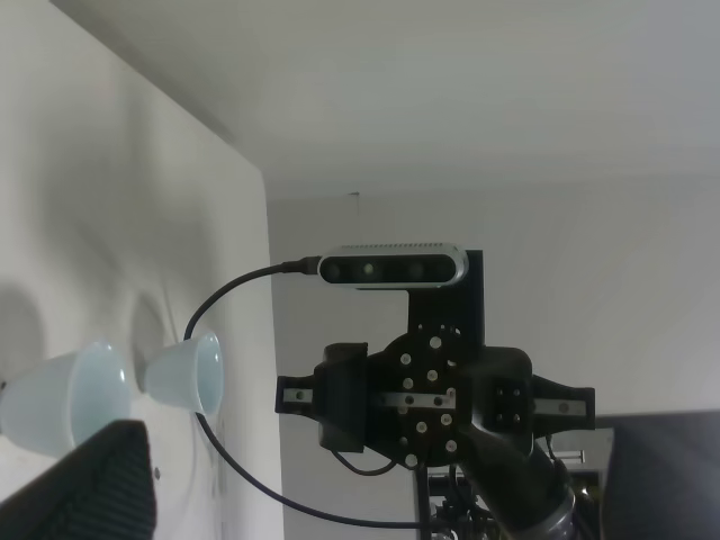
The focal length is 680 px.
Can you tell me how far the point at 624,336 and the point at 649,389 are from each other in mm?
94

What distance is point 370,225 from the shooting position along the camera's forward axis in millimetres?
1133

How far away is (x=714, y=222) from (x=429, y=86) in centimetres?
66.4

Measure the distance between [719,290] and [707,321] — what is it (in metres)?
0.052

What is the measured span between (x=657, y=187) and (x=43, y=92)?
980mm

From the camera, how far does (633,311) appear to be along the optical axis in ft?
3.658

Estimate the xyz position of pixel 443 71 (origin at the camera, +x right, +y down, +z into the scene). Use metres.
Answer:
(0.080, -0.183, 0.646)

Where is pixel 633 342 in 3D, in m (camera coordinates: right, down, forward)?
(0.445, 0.124, 1.117)

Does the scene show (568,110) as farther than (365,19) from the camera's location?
Yes

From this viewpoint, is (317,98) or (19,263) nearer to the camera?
(19,263)

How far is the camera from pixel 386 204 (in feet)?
3.708

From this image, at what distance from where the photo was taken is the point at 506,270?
1.126m

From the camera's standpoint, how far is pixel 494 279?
1.128 metres

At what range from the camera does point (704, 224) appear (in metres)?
1.103

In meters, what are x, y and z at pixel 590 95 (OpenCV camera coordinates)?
(0.244, -0.180, 0.728)

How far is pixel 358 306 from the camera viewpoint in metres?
1.130

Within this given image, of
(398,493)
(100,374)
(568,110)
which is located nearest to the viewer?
(100,374)

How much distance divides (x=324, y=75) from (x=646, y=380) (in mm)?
780

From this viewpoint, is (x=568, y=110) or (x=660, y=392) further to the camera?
(x=660, y=392)

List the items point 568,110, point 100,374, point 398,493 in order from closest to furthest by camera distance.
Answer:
point 100,374 < point 568,110 < point 398,493

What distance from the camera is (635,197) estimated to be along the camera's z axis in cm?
110.8

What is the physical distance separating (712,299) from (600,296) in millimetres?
174

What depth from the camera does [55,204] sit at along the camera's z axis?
378mm
